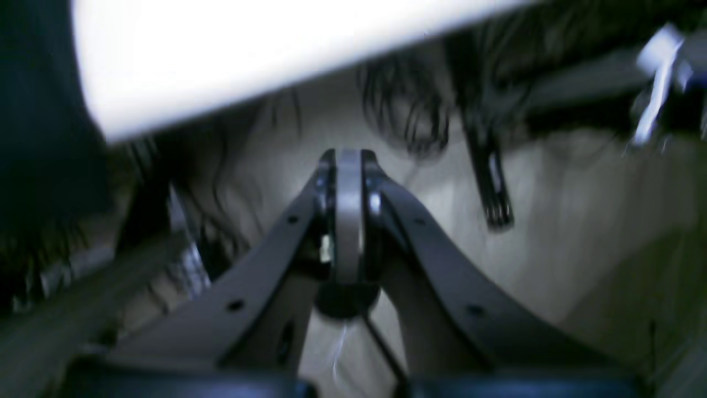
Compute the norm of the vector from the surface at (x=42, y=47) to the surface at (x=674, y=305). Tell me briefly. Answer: Somewhere around 176.5 cm.
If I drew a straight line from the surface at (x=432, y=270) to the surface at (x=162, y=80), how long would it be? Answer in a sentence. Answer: The distance is about 11.6 cm.
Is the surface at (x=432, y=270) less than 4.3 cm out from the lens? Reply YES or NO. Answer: NO.
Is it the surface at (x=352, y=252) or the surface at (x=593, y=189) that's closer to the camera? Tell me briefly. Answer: Closer: the surface at (x=352, y=252)
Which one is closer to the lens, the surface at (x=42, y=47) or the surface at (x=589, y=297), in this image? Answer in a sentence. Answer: Pretty sure it's the surface at (x=42, y=47).
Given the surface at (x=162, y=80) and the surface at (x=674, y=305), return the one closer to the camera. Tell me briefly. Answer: Going with the surface at (x=162, y=80).
